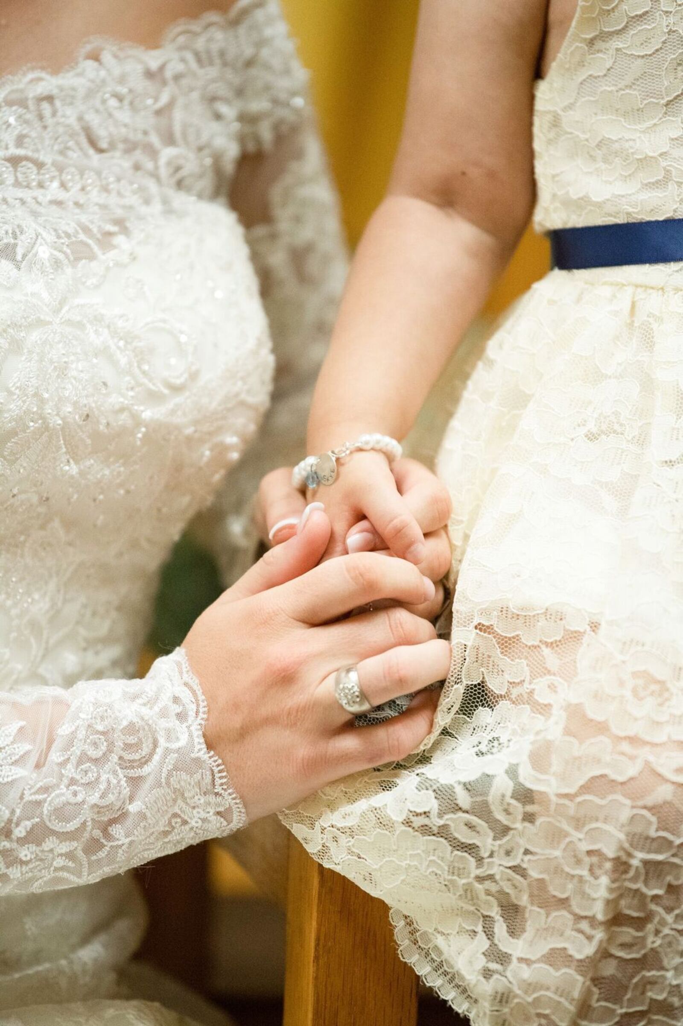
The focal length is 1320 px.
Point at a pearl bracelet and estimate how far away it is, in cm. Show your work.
Location: (329, 458)
Edge pixels: (291, 479), (395, 439)
Apparent size = sqrt((395 - 291)^2 + (479 - 439)^2) = 111 px
Physical size ≈ 5.0 cm
Depth = focal length * physical size / apparent size = 1320 * 5.0 / 111 = 59.5 cm
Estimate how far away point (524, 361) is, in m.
0.60
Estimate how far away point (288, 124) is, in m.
0.73
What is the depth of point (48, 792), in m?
0.53
